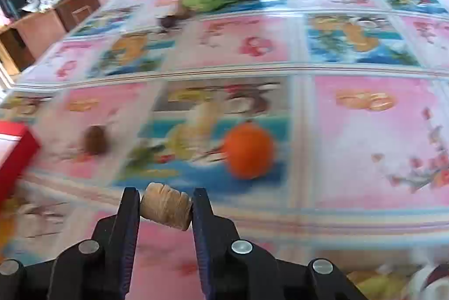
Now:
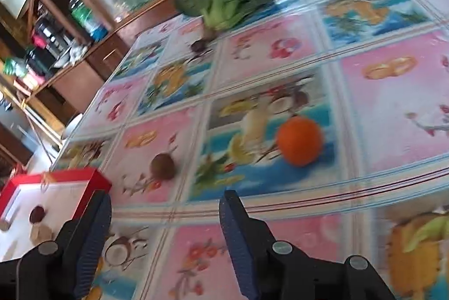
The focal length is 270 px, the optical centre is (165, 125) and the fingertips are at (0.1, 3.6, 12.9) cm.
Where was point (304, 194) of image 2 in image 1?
[239, 210]
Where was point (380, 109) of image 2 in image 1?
[344, 141]
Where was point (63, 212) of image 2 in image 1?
out of view
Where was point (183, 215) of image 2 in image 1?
[104, 199]
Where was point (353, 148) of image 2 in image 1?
[305, 175]
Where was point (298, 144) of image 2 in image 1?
[246, 153]
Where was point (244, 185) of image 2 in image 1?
[176, 183]
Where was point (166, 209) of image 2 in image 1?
[88, 188]
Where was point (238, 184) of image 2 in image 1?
[171, 180]
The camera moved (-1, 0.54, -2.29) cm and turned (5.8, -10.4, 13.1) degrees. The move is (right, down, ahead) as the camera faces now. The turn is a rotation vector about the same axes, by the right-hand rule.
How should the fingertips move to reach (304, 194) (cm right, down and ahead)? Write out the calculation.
Same point in image 1: (239, 210)
Lens distortion: too large to triangulate
Depth ≈ 15.6 cm
Right of the camera ≈ 9.1 cm
Down from the camera ≈ 4.5 cm
Offset = (right, down, depth) - fingertips = (9.1, 4.5, 15.6) - (0.1, 3.6, 12.9) = (9.0, 0.9, 2.7) cm
Between the fingers? no
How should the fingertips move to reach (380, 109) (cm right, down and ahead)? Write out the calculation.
Same point in image 1: (344, 141)
Lens distortion: too large to triangulate
Depth ≈ 15.2 cm
Right of the camera ≈ 15.9 cm
Down from the camera ≈ -1.2 cm
Offset = (right, down, depth) - fingertips = (15.9, -1.2, 15.2) - (0.1, 3.6, 12.9) = (15.8, -4.8, 2.3) cm
Between the fingers? no
